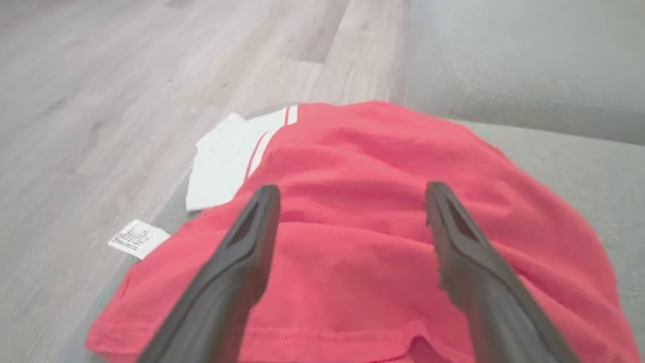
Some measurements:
- Does the red cloth at <356, 267> or pixel <13, 19> sit farther from the camera?
- Pixel <13, 19> is further.
- In this picture, how far from the camera is pixel <333, 39>? A rough figure will do.
- 133 cm, roughly.
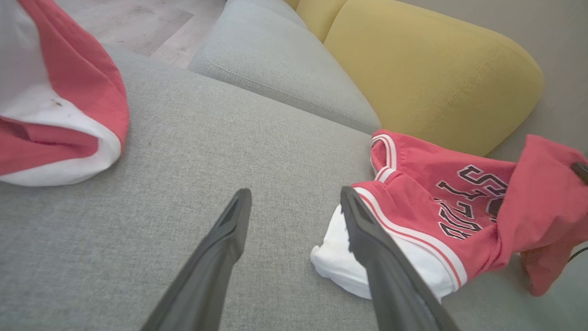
- Does the garment at <443, 206> or pixel <414, 274> sit farther from the camera?
- The garment at <443, 206> is further.
- In this picture, how far from the camera is pixel <265, 145>? A rough figure will do.
- 26 cm, roughly.
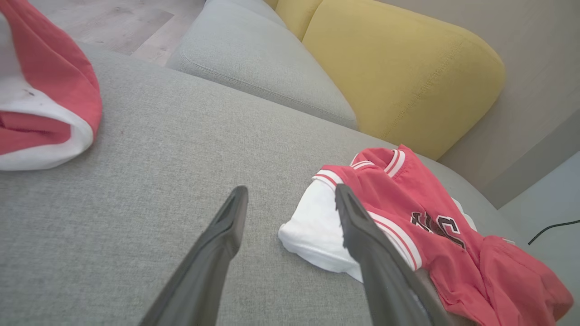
- Does pixel <70, 312> or the white sleeve at <313, 226> sit farther from the camera?
- The white sleeve at <313, 226> is further.
- In this picture, how far from the camera is pixel <192, 94>? A rough figure will do.
- 30 cm, roughly.
